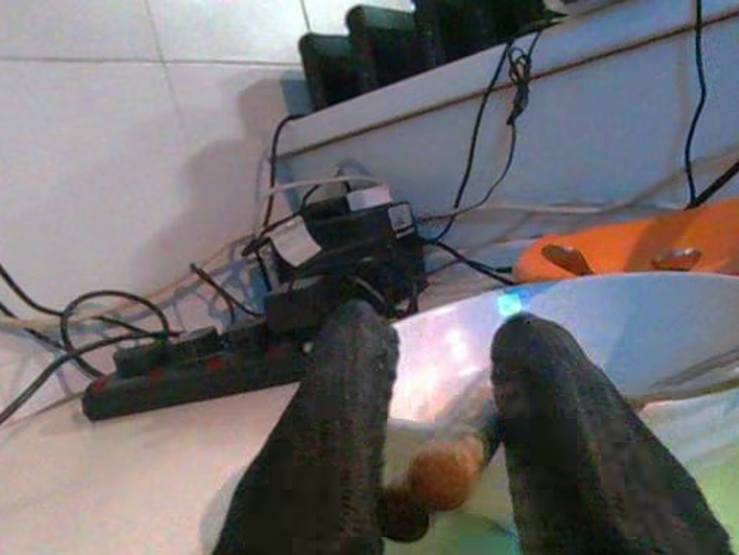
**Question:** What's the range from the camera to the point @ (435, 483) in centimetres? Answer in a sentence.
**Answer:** Looking through the camera, the point @ (435, 483) is about 7.4 centimetres away.

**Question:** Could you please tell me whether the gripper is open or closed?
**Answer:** The gripper is open.

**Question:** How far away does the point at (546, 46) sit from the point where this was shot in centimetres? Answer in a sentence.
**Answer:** The point at (546, 46) sits 55.3 centimetres from the camera.

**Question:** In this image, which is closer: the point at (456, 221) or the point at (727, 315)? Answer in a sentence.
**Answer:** Comparing how far the point at (456, 221) and the point at (727, 315) are from the camera, the nearer is the point at (727, 315).

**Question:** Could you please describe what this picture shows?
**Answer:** Two dark gripper fingers reach over a pale surface with a whitish bowl, an orange object behind it, and a black power strip with plugs and tangled cables to the left.

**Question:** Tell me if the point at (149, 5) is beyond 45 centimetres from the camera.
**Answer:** yes

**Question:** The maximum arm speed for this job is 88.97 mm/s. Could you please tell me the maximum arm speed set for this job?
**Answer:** The maximum arm speed is 88.97 mm/s.

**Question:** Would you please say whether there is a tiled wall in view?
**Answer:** Yes, there is.

